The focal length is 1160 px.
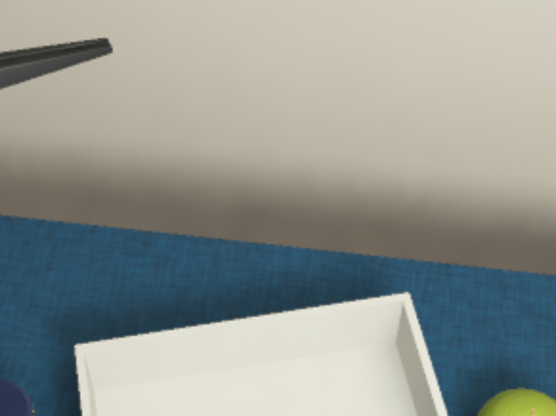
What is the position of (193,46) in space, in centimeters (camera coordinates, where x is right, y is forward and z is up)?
(-10.0, 138.5, 19.2)

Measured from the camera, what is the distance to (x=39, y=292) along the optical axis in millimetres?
1125

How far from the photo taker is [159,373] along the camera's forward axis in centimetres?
105.2

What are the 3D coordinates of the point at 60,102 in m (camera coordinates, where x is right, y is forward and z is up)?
(-0.282, 1.493, 0.138)

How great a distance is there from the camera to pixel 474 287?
113.3 centimetres

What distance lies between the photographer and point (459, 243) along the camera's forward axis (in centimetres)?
162.0

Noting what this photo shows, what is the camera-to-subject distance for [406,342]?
1.046 meters

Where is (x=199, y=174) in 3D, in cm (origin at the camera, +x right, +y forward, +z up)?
(-10.7, 157.4, 4.5)

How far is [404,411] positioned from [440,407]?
0.270ft

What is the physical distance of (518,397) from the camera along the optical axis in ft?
3.210

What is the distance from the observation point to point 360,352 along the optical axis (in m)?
1.083

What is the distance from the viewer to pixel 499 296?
1126 mm

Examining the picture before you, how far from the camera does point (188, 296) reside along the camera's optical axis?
3.687ft
